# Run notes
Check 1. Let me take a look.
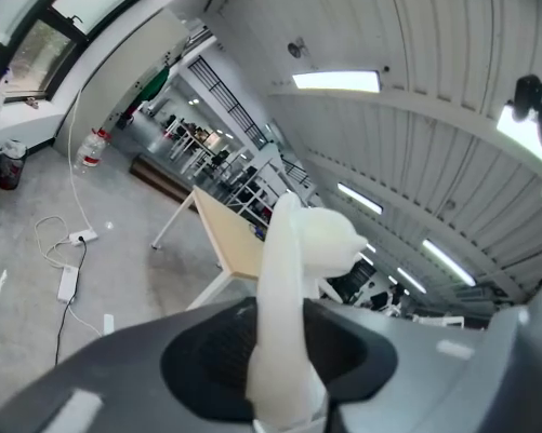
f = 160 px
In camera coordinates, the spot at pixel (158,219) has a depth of 1.72 meters.
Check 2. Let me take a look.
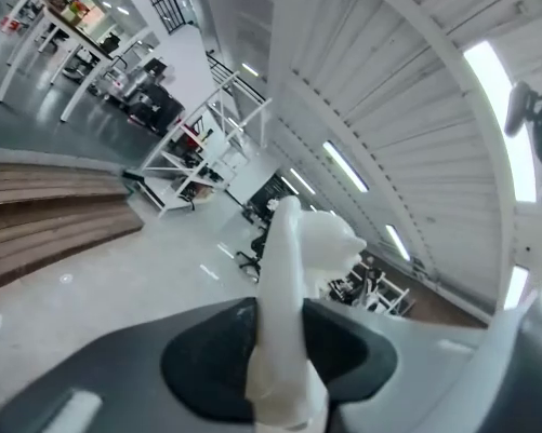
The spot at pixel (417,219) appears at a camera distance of 2.40 meters.
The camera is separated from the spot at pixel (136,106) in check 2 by 2.46 meters.
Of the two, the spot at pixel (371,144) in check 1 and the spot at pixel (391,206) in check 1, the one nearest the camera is the spot at pixel (371,144) in check 1.
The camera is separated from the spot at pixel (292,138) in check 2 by 4.15 meters.
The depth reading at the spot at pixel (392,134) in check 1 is 1.67 meters.
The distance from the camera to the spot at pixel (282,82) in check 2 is 2.31 meters.
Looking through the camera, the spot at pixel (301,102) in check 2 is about 2.63 meters away.
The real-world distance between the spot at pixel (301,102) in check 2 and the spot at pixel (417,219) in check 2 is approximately 3.02 meters.
